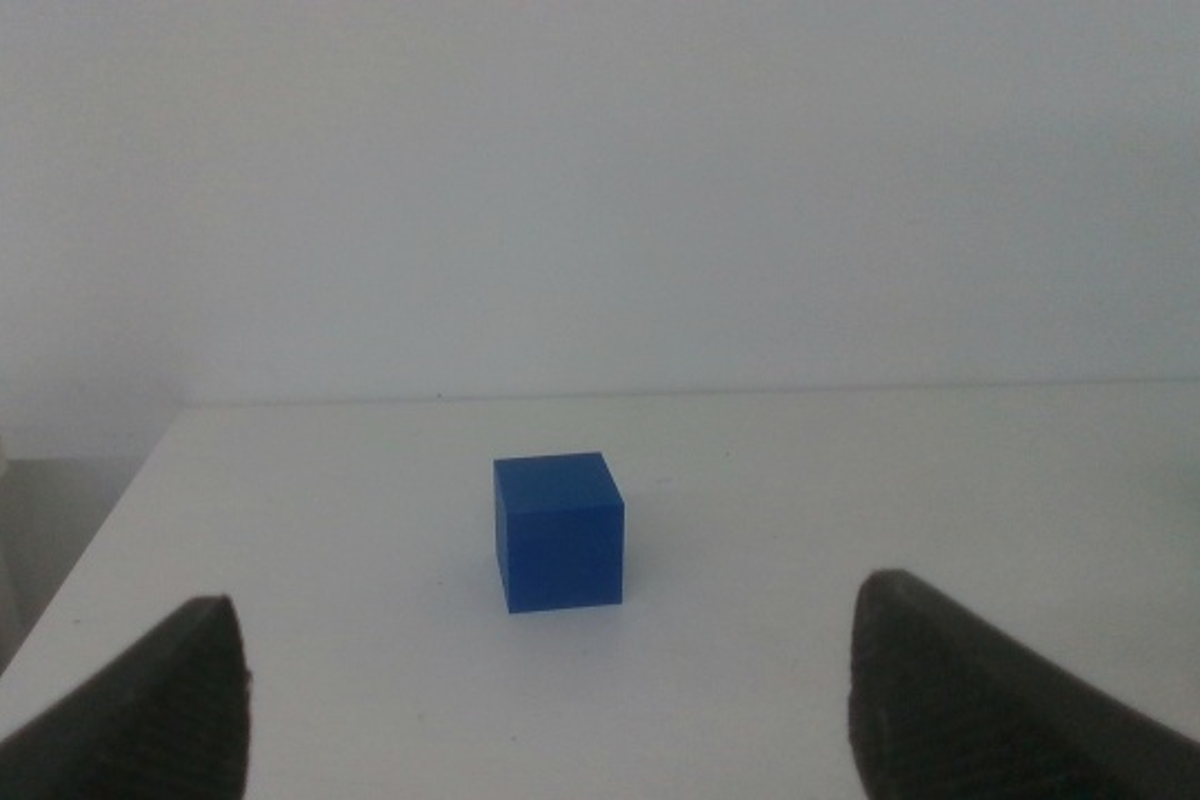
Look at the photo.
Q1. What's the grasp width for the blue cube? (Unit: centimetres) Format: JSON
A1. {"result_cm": 6}

